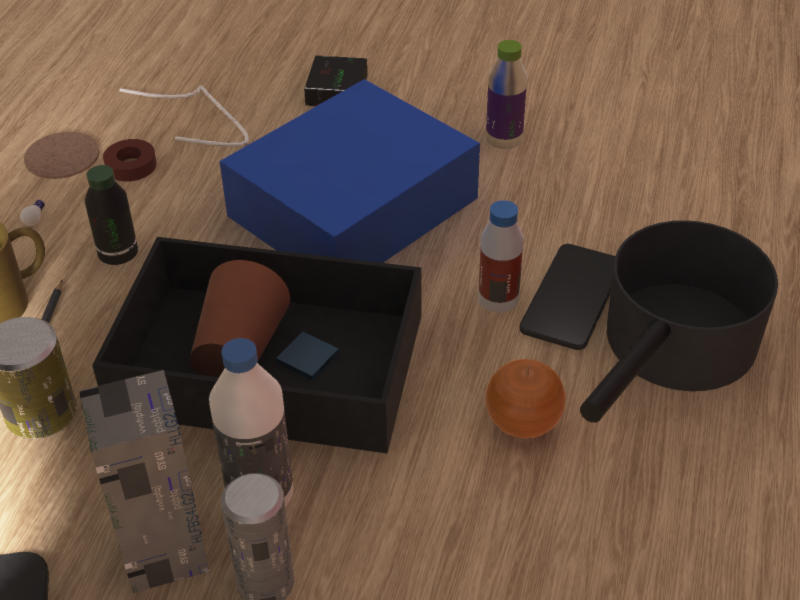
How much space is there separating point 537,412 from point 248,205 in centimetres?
46.1

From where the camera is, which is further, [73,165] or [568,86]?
[568,86]

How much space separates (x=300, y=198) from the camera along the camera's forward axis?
4.527 feet

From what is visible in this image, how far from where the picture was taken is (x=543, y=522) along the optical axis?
45.57 inches

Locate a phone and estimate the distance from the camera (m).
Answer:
(570,297), 1.370 m

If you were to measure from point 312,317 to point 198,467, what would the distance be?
0.234 m

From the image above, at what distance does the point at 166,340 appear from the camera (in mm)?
1335

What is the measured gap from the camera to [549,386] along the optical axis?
46.93 inches

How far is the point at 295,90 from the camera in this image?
1.690 m

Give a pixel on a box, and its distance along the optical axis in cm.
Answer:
(332, 77), 166.3 cm

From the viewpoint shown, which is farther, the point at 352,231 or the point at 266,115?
the point at 266,115

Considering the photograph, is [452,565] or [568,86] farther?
[568,86]

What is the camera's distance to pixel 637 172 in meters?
1.548

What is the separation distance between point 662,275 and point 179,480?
2.068 ft

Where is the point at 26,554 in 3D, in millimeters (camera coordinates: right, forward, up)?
(-348, 1126, -237)

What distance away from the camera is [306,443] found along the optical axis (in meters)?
1.231

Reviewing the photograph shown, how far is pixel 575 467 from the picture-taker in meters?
1.205

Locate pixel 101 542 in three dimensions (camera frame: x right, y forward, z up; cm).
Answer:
(-28.3, 114.7, -23.0)

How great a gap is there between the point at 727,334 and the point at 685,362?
2.15 inches
